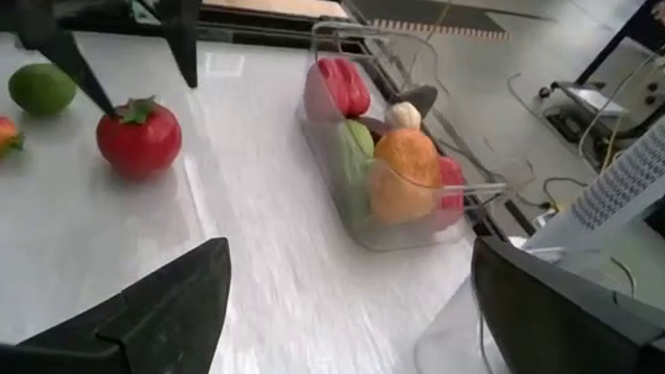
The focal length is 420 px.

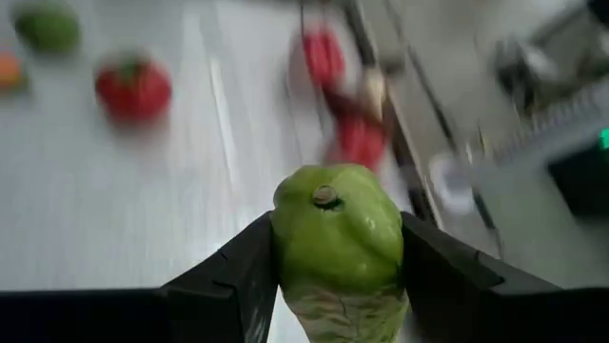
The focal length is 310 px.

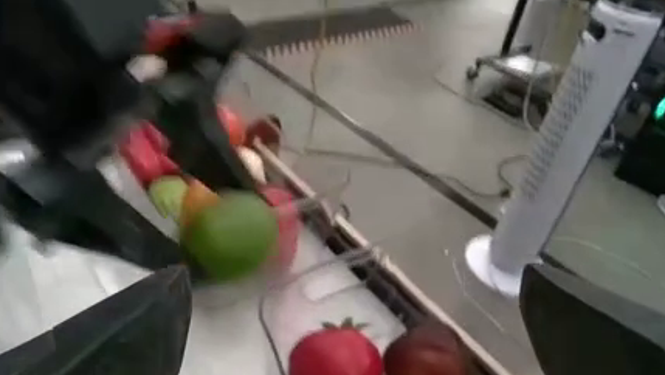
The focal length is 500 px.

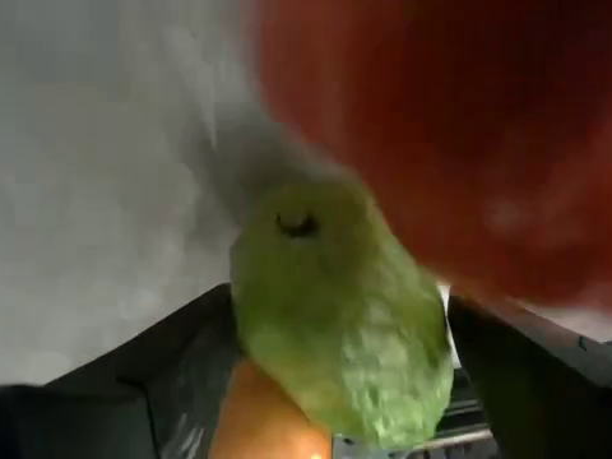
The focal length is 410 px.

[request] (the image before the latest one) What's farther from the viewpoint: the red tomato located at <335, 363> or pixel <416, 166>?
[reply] pixel <416, 166>
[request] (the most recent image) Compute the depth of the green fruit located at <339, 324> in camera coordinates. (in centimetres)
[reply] 8.7
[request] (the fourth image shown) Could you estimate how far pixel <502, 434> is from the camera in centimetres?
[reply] 8.2
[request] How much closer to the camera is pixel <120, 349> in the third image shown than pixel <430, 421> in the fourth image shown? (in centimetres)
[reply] 2.6
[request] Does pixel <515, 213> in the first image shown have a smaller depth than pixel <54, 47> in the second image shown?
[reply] no
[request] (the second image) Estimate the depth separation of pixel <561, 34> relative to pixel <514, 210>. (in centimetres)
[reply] 91.7
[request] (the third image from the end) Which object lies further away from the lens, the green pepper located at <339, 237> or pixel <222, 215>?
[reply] pixel <222, 215>
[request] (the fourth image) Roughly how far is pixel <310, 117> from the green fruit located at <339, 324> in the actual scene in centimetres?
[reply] 4.9
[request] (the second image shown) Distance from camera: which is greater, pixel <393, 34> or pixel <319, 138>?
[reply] pixel <393, 34>
